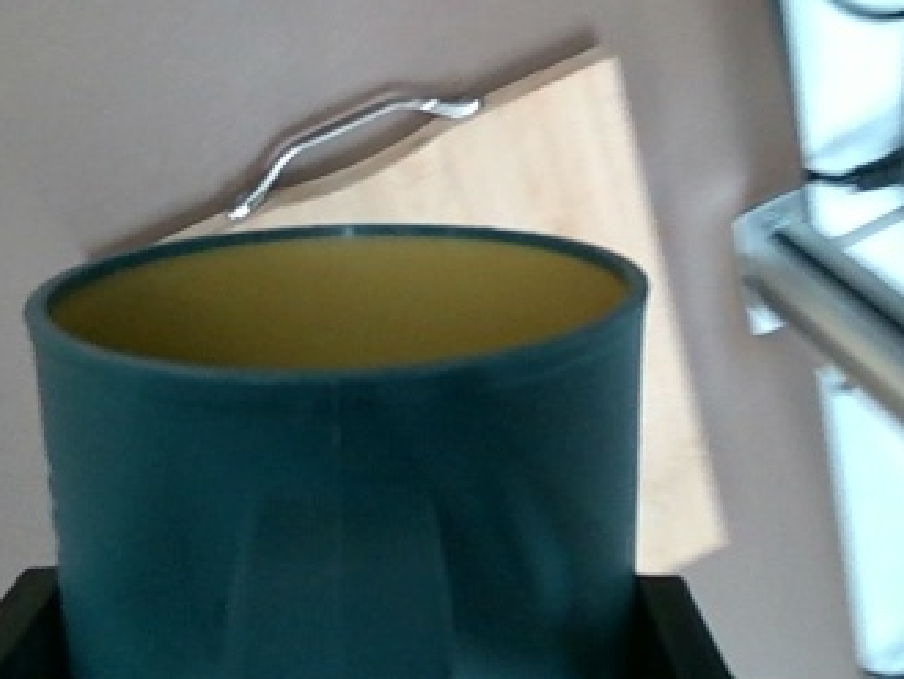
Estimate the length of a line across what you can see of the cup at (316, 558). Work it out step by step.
Actual size ~ 6.9 cm
Edge pixels: (59, 558), (633, 558)
Size in pixels = 633 - 59 = 574 px
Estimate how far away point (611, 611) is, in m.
0.129
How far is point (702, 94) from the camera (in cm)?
50.1
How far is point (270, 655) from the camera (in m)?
0.095
